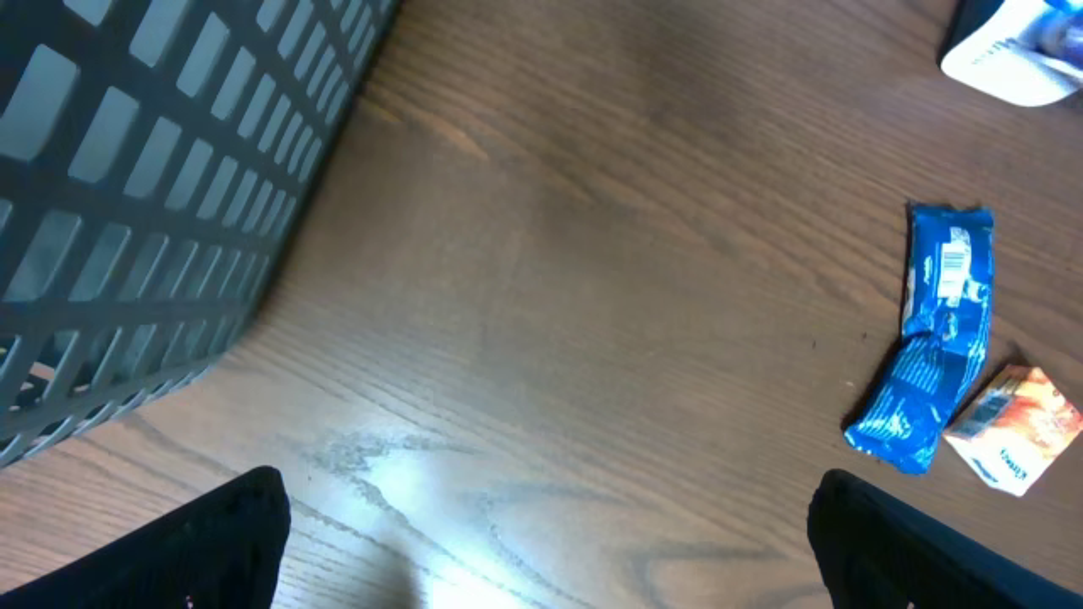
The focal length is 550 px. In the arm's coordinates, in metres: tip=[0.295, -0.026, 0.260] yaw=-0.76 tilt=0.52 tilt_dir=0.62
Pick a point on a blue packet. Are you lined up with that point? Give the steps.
Blue packet: at (926, 381)
Going straight down, the gripper lands at: (498, 376)
Gap right in the image: about 0.286 m
Gap up in the image: about -0.001 m
Image right, in the arm's axes = (cos(yaw), sin(yaw)) = (cos(-0.76), sin(-0.76)) = (0.725, -0.689)
Image up, in the arm's axes = (-sin(yaw), cos(yaw)) = (0.689, 0.725)
Move = gap right * image right + gap up * image up = 0.286 * (0.725, -0.689) + (-0.001) * (0.689, 0.725) = (0.207, -0.198) m
Target = tip + move = (0.295, -0.026) + (0.207, -0.198) = (0.502, -0.224) m
Length of the move = sqrt(0.207^2 + (-0.198)^2) = 0.286 m
Lined up (within 0.02 m)? 0.286 >= 0.02, so no
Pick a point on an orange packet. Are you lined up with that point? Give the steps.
Orange packet: at (1017, 425)
Going straight down, the gripper lands at: (498, 376)
Gap right in the image: about 0.347 m
Gap up in the image: about -0.029 m
Image right, in the arm's axes = (cos(yaw), sin(yaw)) = (cos(-0.76), sin(-0.76)) = (0.725, -0.689)
Image up, in the arm's axes = (-sin(yaw), cos(yaw)) = (0.689, 0.725)
Move = gap right * image right + gap up * image up = 0.347 * (0.725, -0.689) + (-0.029) * (0.689, 0.725) = (0.232, -0.260) m
Target = tip + move = (0.295, -0.026) + (0.232, -0.260) = (0.527, -0.286) m
Length of the move = sqrt(0.232^2 + (-0.260)^2) = 0.348 m
Lined up (within 0.02 m)? 0.348 >= 0.02, so no
